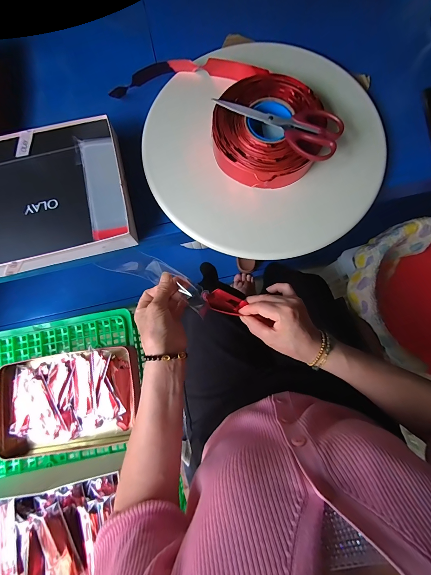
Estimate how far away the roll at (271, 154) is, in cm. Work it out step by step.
Opposite edges: (266, 73), (266, 188)
Real size ~ 18.9 cm
Size in the image = 188 - 73 = 115 px
Focal length ~ 260 px
Depth = focal length * real size / size in the image = 260 * 18.9 / 115 = 42.7 cm
